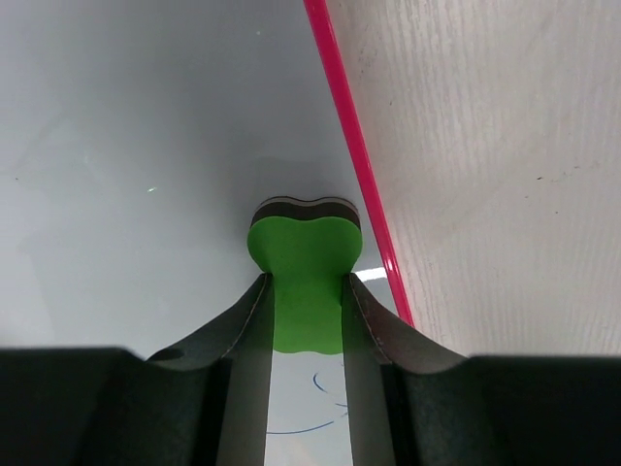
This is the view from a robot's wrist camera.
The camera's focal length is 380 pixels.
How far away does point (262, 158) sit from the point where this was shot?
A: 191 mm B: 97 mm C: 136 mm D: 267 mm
C
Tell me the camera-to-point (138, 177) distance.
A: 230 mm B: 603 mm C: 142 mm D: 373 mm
C
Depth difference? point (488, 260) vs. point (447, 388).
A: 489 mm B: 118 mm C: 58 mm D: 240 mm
B
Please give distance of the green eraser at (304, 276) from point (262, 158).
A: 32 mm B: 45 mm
B
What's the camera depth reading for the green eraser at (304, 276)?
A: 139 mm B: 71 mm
A
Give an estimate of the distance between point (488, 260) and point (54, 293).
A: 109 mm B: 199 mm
B
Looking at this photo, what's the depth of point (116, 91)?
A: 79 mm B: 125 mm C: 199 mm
B
